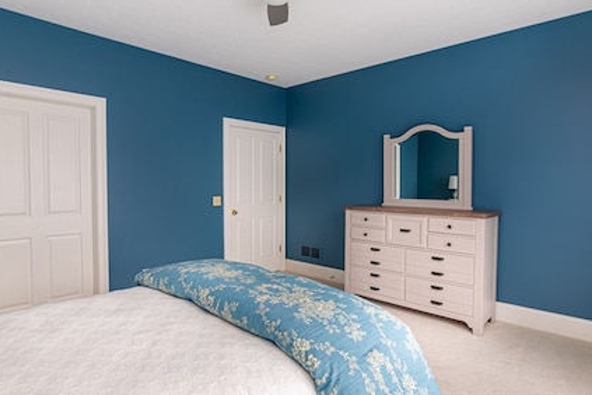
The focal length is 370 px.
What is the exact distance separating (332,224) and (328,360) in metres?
3.39

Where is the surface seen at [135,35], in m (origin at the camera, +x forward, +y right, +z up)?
(3.28, -1.42, 1.42)

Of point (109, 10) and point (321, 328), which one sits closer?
point (321, 328)

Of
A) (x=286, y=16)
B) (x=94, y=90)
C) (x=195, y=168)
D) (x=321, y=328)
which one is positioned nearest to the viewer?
(x=321, y=328)

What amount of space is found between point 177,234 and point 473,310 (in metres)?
2.86

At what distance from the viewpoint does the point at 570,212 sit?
9.61 feet

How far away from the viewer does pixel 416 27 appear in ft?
10.2

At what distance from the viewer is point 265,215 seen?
480 cm

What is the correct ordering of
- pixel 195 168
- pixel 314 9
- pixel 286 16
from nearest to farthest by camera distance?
pixel 286 16 < pixel 314 9 < pixel 195 168

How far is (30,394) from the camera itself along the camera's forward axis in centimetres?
102

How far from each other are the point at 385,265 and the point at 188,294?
7.26 ft

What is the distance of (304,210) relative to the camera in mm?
4835

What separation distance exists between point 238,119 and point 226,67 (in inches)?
23.4

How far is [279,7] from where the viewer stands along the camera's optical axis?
224 centimetres

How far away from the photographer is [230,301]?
1.55m

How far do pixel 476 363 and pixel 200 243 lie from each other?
2.84 meters

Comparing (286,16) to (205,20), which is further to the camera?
(205,20)

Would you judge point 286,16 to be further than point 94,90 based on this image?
No

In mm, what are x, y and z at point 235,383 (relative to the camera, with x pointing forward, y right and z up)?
(1078, -177, -543)

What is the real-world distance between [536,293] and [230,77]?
3.74m

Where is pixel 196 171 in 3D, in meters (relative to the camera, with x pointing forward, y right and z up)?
(4.05, -1.09, 0.28)

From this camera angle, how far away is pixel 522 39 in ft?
10.2

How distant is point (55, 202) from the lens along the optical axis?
3.15 m
